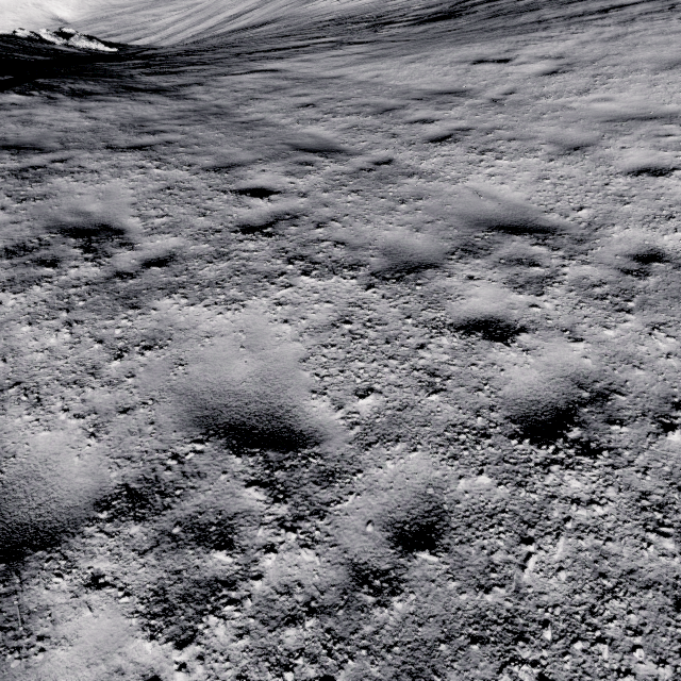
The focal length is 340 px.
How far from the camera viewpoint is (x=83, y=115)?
27.9 feet

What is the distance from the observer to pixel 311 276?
3.96 metres

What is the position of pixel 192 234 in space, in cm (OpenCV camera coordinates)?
(-203, -145, 467)

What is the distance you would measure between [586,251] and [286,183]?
173 inches

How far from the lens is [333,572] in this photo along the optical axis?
2146 millimetres

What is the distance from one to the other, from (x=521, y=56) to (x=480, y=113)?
3751mm

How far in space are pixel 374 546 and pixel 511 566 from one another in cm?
85

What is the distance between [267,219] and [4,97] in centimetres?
1098

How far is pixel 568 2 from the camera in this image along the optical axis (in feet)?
39.8

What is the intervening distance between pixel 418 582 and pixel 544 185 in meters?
5.44

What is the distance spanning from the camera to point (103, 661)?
1935mm

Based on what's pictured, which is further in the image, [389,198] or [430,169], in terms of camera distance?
[430,169]

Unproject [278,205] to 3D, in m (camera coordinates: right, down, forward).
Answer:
(-0.94, -2.03, 5.13)

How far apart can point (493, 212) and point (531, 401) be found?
3039 millimetres

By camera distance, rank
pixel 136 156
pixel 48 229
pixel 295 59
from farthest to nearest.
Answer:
pixel 295 59, pixel 136 156, pixel 48 229

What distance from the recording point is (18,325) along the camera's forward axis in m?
3.60

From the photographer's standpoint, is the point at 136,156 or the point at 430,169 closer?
the point at 430,169

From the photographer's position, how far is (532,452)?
2.56 metres

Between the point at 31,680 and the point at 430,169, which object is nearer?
the point at 31,680

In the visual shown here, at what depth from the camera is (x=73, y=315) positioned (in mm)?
3670

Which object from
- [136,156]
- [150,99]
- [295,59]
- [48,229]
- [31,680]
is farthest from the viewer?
[295,59]

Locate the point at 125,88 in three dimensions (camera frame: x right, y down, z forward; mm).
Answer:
(-6916, -8078, 10930)

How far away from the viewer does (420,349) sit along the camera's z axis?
3.24 m
